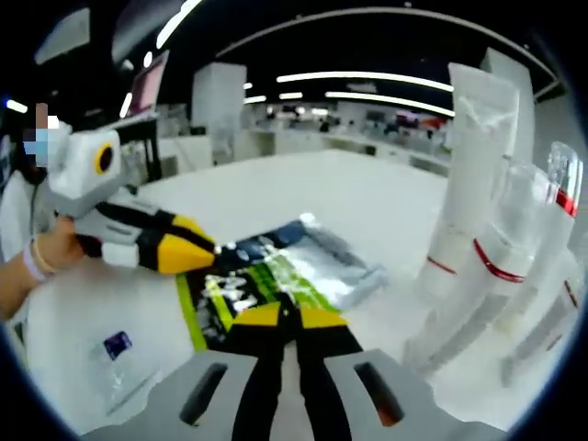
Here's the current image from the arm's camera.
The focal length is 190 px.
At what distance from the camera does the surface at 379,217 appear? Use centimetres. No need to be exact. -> About 28 cm.
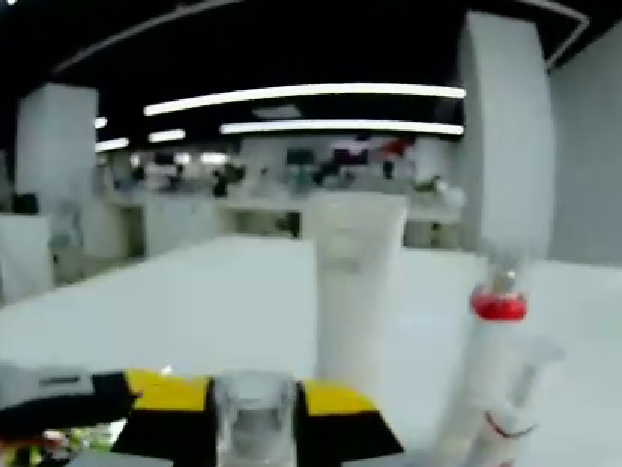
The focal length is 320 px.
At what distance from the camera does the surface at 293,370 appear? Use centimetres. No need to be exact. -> About 32 cm.
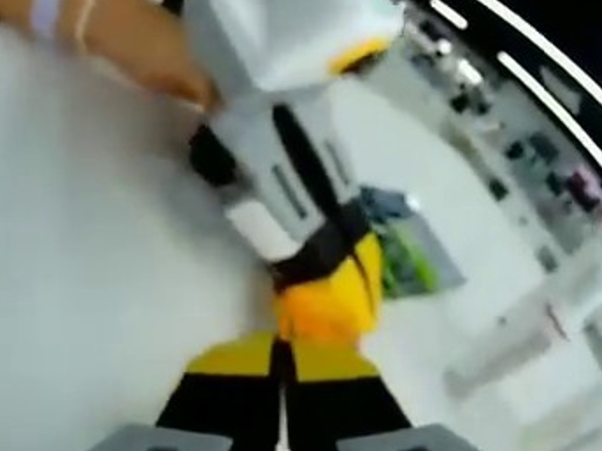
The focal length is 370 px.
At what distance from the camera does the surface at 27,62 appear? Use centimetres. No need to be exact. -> About 15 cm.
